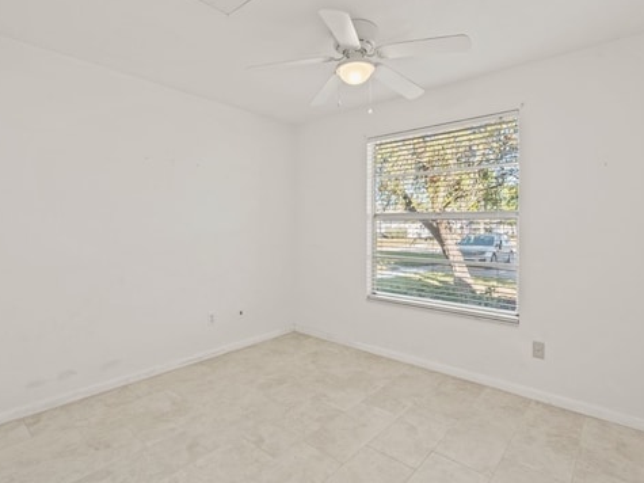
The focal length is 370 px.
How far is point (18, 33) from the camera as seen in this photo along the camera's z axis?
2.38 m

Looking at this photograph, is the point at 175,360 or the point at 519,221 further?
the point at 175,360

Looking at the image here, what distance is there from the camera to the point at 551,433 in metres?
2.36

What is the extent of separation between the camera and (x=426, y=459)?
212 centimetres

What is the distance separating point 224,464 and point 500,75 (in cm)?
332

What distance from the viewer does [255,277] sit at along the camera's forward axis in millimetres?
4156

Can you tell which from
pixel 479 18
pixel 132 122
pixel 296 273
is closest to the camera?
pixel 479 18

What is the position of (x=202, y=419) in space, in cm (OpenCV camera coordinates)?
(-80, 120, 255)

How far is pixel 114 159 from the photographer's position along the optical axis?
2997 millimetres

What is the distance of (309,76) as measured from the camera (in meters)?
3.02

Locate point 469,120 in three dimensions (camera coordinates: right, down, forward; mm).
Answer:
(1259, -1035, 3097)

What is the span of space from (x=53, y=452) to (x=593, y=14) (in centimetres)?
404

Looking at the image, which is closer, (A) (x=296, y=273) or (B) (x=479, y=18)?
(B) (x=479, y=18)

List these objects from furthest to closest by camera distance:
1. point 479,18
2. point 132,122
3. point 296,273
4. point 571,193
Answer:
point 296,273 → point 132,122 → point 571,193 → point 479,18

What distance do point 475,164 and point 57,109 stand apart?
10.8 feet

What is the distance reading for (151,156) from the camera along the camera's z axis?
3212 millimetres

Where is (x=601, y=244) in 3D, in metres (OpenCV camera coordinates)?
(1.91, 0.02, 2.51)

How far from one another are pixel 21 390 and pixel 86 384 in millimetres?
401

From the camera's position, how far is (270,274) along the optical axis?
432 cm

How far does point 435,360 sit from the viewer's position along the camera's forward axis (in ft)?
11.1

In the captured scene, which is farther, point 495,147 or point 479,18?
point 495,147

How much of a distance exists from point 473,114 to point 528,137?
1.60 ft

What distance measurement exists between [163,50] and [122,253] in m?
1.61
